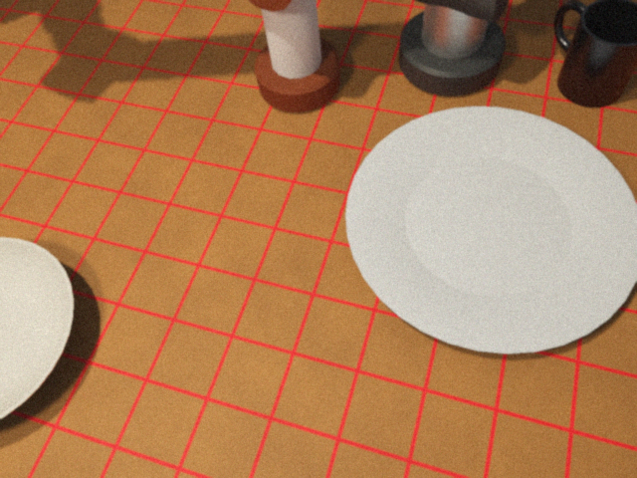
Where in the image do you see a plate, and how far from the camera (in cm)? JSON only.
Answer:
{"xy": [494, 229], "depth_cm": 53.8}

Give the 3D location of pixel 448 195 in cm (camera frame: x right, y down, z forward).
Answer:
(12.7, -4.2, 56.1)

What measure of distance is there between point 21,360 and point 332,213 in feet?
1.03

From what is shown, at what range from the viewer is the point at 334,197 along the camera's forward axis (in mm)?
575

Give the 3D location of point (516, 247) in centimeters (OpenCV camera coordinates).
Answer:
(18.2, 0.8, 52.7)

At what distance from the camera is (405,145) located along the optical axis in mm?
583

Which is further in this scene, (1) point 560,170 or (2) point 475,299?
(1) point 560,170

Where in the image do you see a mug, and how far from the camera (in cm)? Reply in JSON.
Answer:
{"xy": [593, 58], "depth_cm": 55.7}

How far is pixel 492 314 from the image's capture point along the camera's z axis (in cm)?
49.0

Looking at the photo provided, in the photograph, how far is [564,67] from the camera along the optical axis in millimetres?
601

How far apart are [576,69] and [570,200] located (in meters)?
0.14

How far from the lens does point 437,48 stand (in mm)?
606

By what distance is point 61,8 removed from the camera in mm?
759

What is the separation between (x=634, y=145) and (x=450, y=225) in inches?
8.38

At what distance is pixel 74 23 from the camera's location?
74.1 centimetres

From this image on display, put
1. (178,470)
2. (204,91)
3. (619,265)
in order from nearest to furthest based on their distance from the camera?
(178,470), (619,265), (204,91)

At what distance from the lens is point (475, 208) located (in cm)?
55.1

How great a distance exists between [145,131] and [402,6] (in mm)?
348

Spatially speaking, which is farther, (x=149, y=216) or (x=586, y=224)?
(x=149, y=216)
